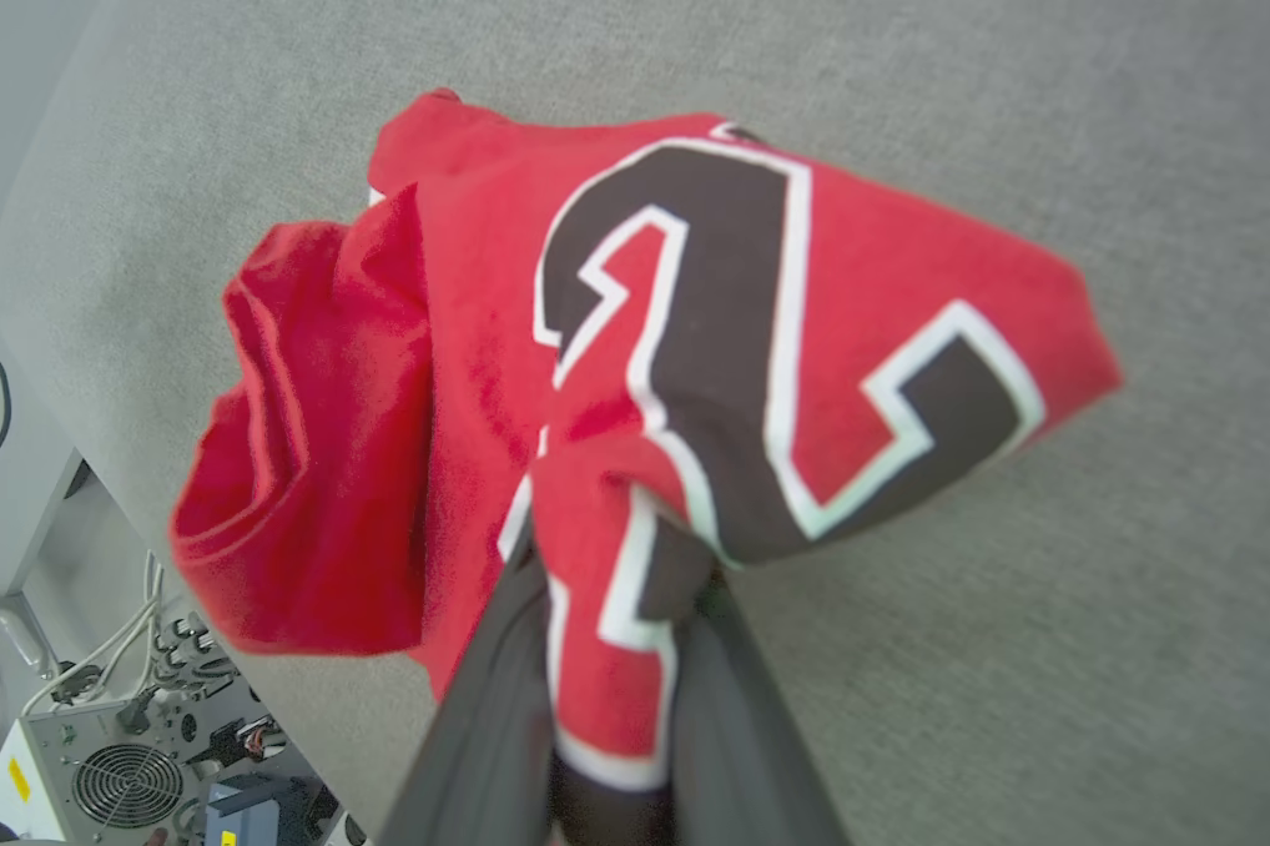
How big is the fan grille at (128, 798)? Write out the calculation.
Real size ~ 8.0 cm
Endpoints: (128, 744), (128, 829)
Size in pixels = 829 - 744 = 85 px
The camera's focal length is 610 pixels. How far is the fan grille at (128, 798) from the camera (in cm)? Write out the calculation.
Distance from the camera = focal length * real size / size in pixels = 610 * 8.0 / 85 = 57.4 cm
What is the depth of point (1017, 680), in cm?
12.3
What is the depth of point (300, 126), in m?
0.271
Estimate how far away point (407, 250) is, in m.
0.155
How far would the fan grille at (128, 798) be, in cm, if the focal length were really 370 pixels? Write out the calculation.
Distance from the camera = focal length * real size / size in pixels = 370 * 8.0 / 85 = 34.8 cm
